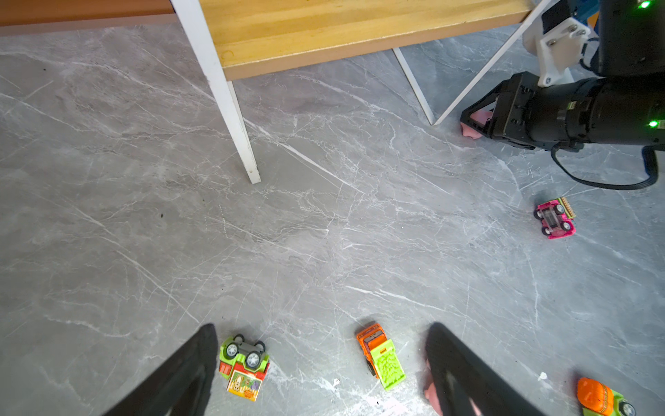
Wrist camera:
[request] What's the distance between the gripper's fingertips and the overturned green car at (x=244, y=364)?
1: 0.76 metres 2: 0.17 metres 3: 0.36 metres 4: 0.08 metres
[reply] 2
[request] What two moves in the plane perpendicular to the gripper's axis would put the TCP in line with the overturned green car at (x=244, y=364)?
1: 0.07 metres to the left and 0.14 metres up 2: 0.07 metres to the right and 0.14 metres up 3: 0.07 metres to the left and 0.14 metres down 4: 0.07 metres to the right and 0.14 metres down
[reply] 3
